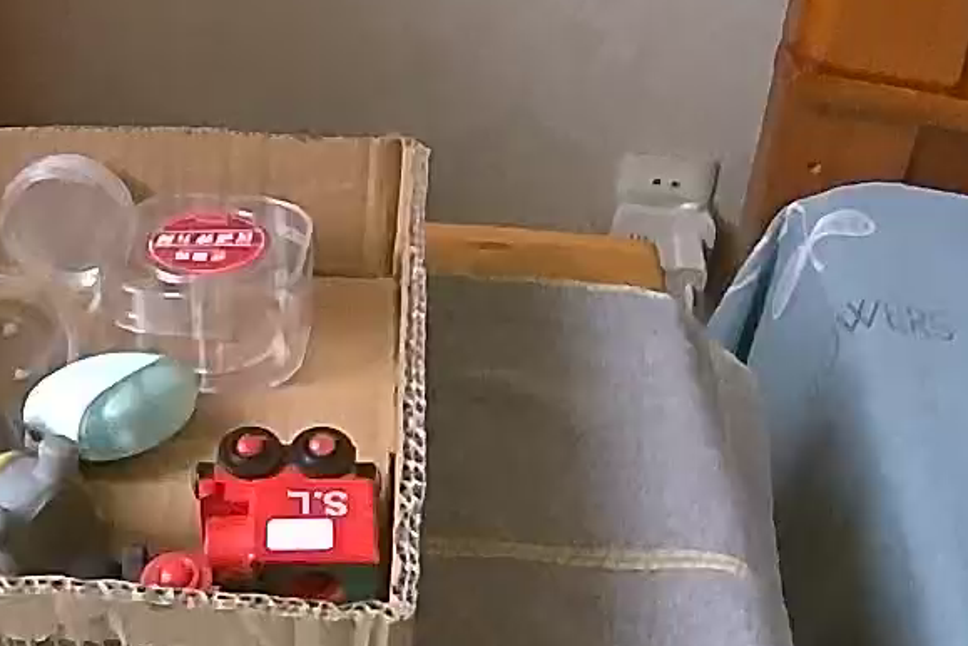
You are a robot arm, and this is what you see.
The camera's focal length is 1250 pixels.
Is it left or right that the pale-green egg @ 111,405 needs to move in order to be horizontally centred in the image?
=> Right.
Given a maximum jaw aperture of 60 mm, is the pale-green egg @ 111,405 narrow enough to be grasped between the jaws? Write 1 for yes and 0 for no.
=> 1
